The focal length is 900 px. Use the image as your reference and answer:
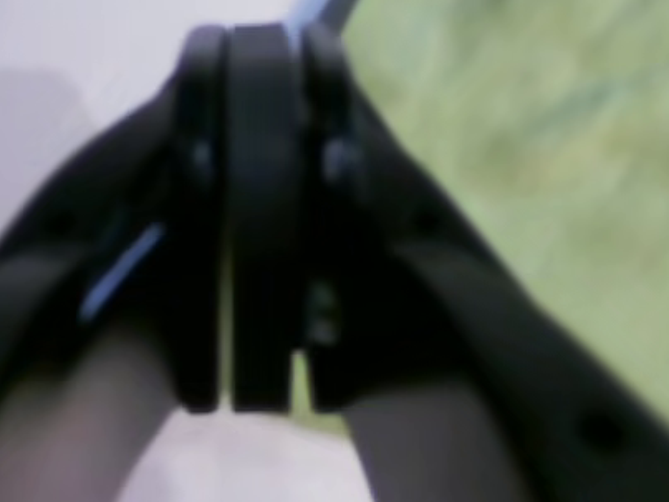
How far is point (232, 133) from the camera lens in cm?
9.6

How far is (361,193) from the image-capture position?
89mm

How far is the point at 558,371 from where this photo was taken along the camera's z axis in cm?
7.2

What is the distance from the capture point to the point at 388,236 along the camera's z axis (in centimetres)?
8.5

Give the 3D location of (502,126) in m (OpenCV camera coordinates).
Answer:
(0.032, -0.025, 0.178)

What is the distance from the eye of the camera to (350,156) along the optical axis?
0.094 metres

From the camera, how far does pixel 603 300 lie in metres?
0.193

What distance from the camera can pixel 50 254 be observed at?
0.264 ft

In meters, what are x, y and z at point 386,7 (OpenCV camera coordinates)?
(0.010, -0.046, 0.166)

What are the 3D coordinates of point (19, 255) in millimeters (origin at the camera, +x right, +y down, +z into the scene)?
(-29, 0, 81)

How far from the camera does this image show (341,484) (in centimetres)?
17.8

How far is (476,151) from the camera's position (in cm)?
17.7
